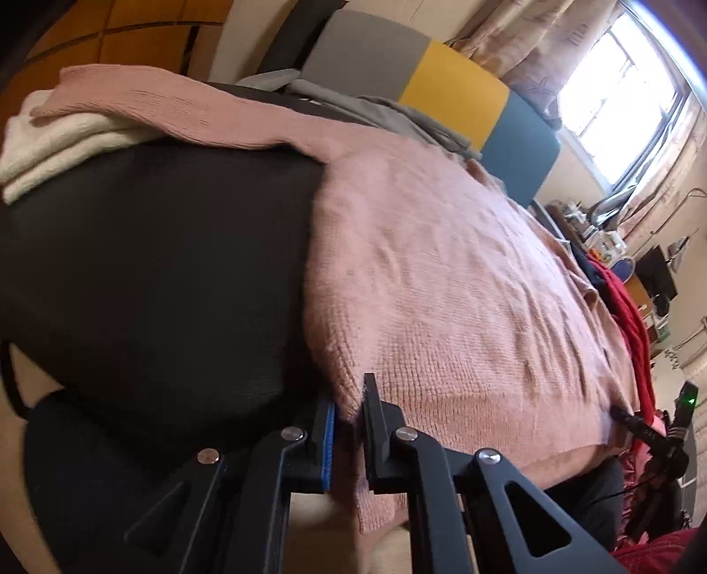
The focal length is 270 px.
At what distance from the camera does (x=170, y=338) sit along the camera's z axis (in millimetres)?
107

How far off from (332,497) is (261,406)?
50 mm

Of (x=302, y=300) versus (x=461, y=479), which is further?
(x=302, y=300)

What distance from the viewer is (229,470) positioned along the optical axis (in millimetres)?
64

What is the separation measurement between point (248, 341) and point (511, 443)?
0.17 metres

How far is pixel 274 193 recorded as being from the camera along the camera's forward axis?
193 mm

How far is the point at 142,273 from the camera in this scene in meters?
0.12

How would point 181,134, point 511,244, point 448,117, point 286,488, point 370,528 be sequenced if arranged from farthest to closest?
point 448,117 → point 511,244 → point 181,134 → point 370,528 → point 286,488

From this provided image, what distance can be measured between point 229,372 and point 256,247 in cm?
8.2

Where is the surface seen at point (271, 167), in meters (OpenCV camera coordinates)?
(-0.068, -0.126, 0.214)

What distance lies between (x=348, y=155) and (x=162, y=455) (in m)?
0.30

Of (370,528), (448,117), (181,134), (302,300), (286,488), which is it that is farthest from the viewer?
(448,117)

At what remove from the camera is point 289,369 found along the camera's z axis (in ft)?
0.41

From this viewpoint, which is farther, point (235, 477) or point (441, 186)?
point (441, 186)

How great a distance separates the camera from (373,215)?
0.21 metres

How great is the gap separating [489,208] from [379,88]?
0.74 meters

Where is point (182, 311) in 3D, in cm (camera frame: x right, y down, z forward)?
(-8.0, 0.1, 11.7)

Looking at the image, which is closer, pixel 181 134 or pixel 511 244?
pixel 181 134

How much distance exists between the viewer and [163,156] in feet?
0.57

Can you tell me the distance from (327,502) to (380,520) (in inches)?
1.05

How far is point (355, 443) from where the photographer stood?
9.9 cm

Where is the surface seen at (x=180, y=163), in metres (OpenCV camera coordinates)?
(-0.140, -0.122, 0.175)

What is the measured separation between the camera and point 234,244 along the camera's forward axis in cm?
15.4
